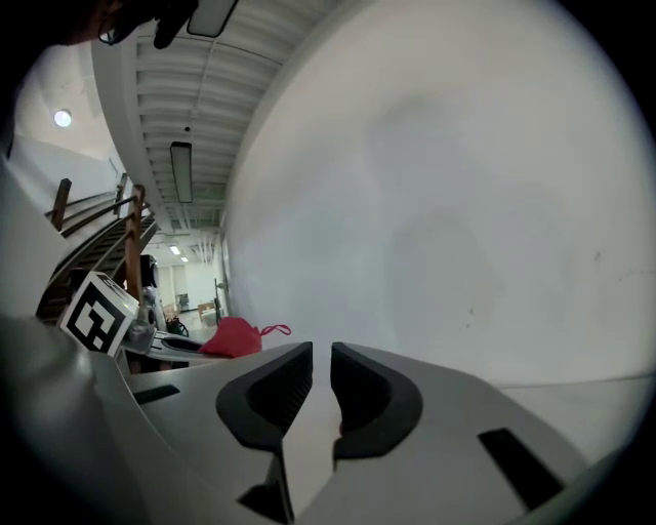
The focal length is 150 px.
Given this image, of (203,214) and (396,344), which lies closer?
(396,344)

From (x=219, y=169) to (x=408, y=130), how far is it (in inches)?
98.05

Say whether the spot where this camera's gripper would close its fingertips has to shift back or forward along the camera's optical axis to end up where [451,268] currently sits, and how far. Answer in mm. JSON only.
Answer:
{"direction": "forward", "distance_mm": 127}

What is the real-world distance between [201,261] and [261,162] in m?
4.161

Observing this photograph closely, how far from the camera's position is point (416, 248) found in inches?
11.01

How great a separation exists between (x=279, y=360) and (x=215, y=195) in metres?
3.285

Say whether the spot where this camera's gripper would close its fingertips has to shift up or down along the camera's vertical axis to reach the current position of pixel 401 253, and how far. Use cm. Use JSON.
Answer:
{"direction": "up", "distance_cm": 7.7}

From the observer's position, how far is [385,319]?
1.113 feet

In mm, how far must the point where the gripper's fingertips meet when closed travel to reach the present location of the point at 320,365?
562

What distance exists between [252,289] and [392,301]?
1183mm

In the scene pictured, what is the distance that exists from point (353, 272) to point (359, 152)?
319mm

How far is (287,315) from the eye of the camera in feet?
2.407

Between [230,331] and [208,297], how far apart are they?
4.696m

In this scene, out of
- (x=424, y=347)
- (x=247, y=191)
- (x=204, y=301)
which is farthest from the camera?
(x=204, y=301)

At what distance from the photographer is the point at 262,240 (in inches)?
36.04

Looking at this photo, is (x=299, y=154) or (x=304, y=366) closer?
(x=304, y=366)

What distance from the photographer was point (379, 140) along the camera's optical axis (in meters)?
0.301

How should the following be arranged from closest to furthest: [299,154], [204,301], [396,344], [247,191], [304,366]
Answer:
[304,366], [396,344], [299,154], [247,191], [204,301]

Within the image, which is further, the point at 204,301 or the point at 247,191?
the point at 204,301

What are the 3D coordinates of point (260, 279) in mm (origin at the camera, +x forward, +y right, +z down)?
(1008, -456, 97)

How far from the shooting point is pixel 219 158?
1.507 meters

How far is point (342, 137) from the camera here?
14.87 inches

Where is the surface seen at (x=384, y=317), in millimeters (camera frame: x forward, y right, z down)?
(341, 135, 122)

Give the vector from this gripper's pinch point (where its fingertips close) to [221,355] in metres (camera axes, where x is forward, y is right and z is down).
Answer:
(0.050, -0.126, 0.060)

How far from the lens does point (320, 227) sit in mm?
489

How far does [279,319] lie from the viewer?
2.702ft

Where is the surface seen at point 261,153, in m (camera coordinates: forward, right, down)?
(0.884, -0.452, -0.774)
